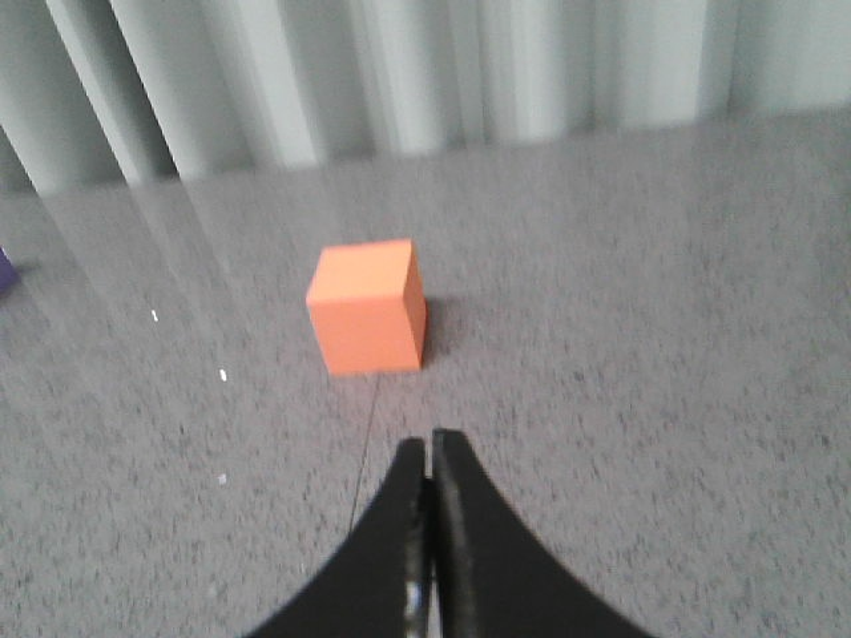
<question>The orange cube, relative to the gripper: left side or right side?</question>
<answer>The answer is left.</answer>
<question>By how much should the gripper move forward to bring its tips level with the orange cube? Use centimetres.</question>
<answer>27 centimeters along the approach axis.</answer>
